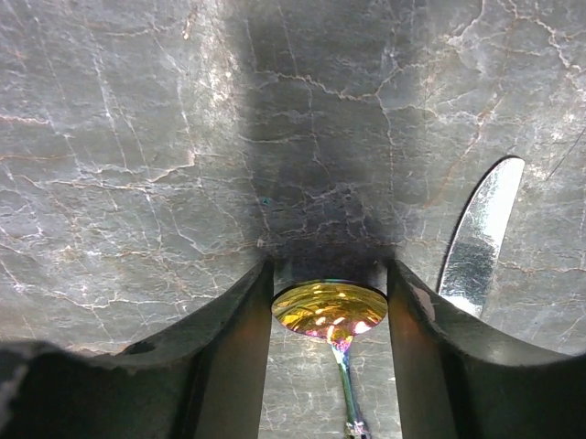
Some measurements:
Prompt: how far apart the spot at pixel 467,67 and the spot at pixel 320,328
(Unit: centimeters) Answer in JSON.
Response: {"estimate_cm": 10.4}

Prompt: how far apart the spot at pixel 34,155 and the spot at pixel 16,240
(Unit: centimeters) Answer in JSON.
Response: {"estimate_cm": 4.0}

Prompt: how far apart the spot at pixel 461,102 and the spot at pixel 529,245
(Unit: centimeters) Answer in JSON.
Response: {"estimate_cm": 6.5}

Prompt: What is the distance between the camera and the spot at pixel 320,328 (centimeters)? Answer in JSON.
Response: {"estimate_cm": 15.2}

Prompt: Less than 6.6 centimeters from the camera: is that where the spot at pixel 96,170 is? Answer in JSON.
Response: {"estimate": false}

